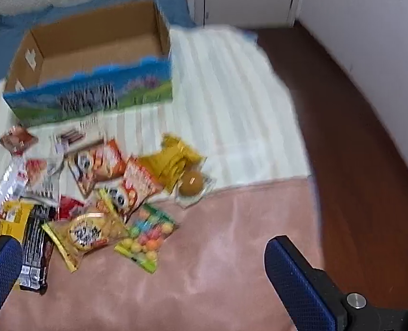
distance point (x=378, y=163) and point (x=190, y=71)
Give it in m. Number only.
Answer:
1.39
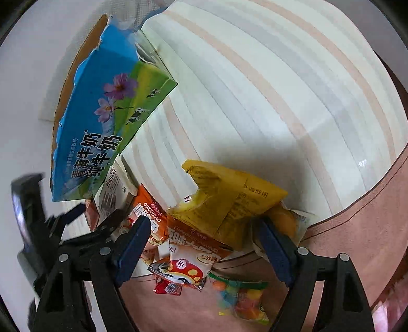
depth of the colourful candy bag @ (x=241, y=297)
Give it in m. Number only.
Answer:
0.13
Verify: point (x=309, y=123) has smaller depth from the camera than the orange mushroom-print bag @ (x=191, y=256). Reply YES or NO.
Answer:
YES
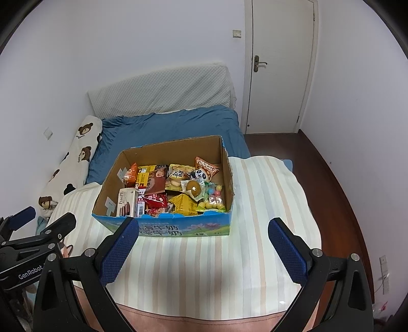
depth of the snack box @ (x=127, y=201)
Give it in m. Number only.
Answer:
0.38
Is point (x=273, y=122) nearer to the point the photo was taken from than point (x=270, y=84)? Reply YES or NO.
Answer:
NO
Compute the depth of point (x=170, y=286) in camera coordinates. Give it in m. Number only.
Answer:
0.28
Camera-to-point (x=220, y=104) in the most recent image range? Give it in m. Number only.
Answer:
1.49
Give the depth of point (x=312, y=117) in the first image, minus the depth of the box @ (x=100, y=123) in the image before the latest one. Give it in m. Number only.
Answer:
1.46
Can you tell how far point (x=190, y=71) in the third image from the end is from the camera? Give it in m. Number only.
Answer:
0.61
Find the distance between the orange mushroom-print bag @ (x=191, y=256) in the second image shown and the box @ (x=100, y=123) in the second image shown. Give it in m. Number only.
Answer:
0.19
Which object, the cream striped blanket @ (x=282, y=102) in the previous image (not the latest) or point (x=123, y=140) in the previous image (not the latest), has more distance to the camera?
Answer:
point (x=123, y=140) in the previous image (not the latest)
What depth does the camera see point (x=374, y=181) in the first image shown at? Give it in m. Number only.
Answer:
1.42
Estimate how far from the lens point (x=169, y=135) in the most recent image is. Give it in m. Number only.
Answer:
1.22
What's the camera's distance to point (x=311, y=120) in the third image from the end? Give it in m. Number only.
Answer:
1.61
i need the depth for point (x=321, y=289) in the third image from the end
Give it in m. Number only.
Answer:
0.09
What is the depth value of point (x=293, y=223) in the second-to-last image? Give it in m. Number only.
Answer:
0.11
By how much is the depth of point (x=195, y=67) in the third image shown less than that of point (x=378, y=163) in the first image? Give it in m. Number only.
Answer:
0.26
